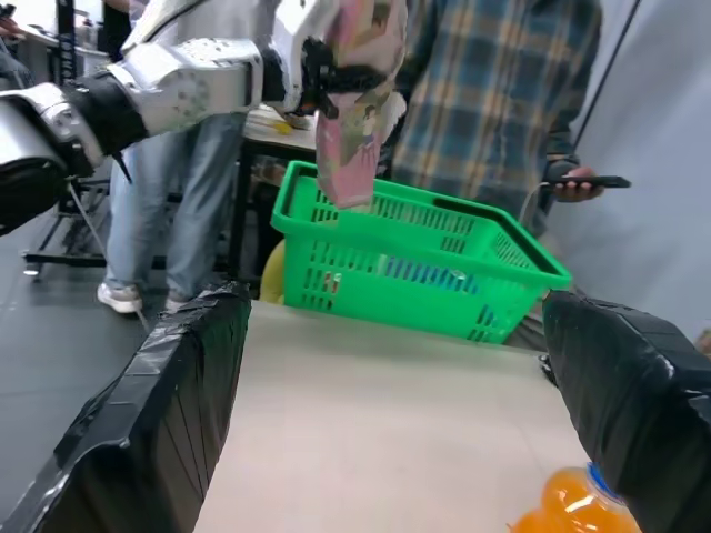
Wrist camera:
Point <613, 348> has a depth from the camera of 7 cm.
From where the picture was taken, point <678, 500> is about 6 cm away.
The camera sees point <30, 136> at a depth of 29 cm.
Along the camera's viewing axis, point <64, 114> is 30 cm out.
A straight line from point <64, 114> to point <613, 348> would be 36 cm long.
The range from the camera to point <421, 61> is 91 cm.
